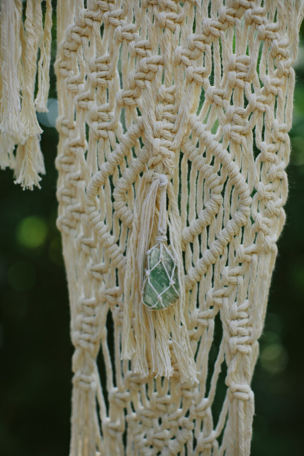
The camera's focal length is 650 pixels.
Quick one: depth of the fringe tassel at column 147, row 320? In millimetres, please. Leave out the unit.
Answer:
398
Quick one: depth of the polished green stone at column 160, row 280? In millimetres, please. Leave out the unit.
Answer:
384
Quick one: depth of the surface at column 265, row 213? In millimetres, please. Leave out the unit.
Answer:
392
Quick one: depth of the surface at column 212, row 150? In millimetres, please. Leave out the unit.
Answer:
389
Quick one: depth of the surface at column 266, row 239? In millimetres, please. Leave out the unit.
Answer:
392
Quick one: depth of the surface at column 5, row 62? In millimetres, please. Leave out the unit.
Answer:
408
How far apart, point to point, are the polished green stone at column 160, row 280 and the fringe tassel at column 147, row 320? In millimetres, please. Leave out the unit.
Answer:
30
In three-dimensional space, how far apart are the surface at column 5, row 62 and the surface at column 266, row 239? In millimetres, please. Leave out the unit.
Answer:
196
